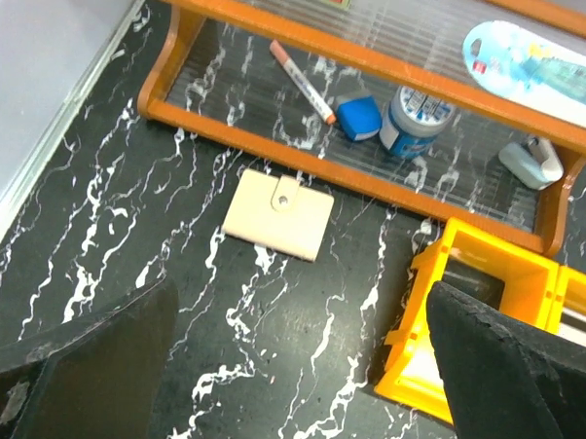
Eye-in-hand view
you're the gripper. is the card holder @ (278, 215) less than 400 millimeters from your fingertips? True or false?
True
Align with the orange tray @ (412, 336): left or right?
Right
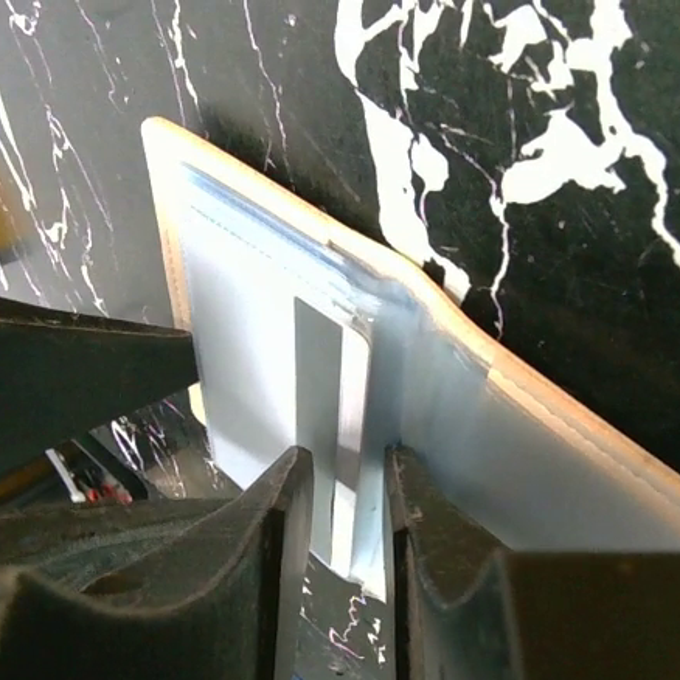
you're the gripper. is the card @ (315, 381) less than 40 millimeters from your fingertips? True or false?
True
